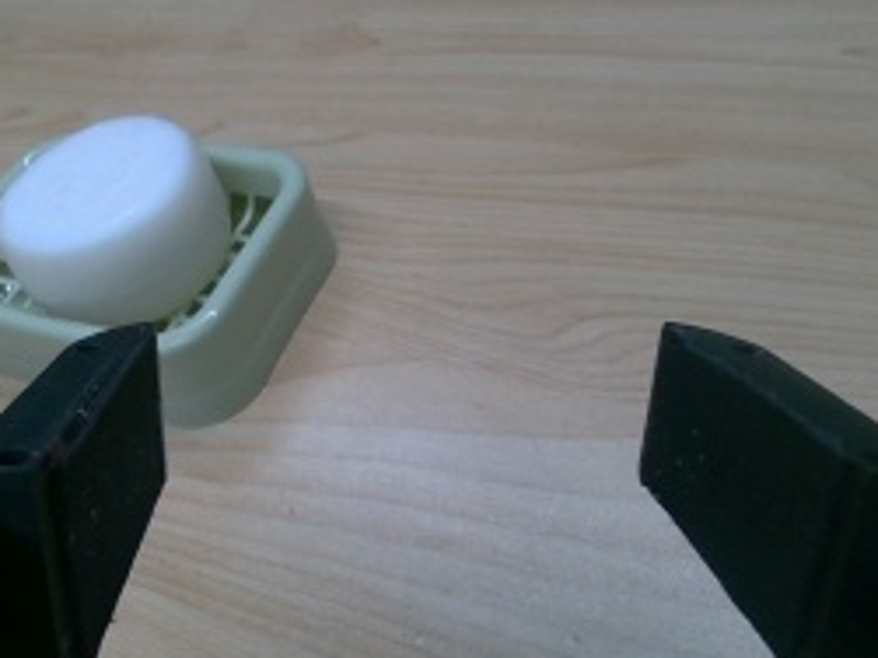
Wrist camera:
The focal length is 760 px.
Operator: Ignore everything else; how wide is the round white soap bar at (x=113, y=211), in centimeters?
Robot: Approximately 6.3 cm.
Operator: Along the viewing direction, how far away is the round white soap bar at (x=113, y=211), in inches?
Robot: Approximately 8.2 in.
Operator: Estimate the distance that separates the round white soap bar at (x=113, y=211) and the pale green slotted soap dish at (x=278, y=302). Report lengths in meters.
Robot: Approximately 0.052 m.
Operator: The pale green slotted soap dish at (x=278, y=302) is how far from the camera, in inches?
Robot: Approximately 8.7 in.
